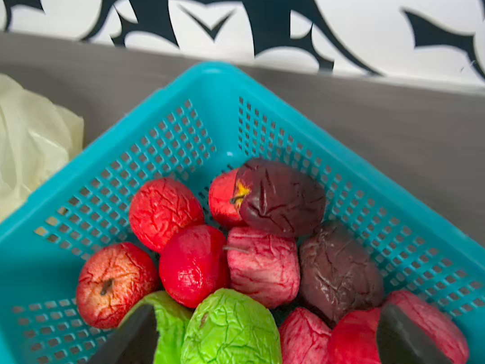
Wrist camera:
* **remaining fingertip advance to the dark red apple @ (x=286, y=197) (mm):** 127
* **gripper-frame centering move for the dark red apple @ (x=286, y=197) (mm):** right 7; down 49
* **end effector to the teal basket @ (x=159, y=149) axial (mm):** 199
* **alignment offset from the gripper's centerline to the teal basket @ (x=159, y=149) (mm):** left 115; down 47
